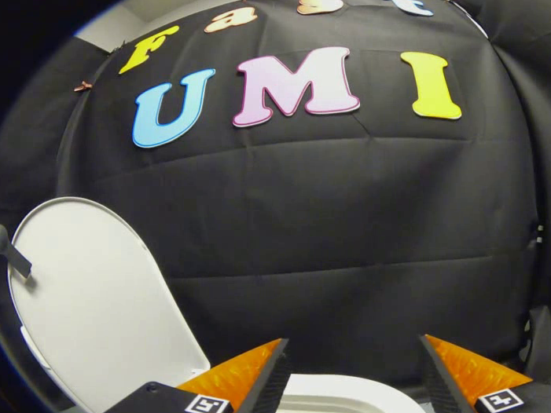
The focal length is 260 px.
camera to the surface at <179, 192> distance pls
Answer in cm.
Roughly 73.8 centimeters
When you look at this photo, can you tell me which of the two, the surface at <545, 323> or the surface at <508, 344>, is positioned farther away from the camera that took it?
The surface at <508, 344>
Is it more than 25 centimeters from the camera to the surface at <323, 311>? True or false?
True
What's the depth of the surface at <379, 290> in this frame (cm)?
Roughly 59.4 centimeters
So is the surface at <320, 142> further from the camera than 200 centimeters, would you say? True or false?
False
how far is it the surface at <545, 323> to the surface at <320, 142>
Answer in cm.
Roughly 98.9 centimeters
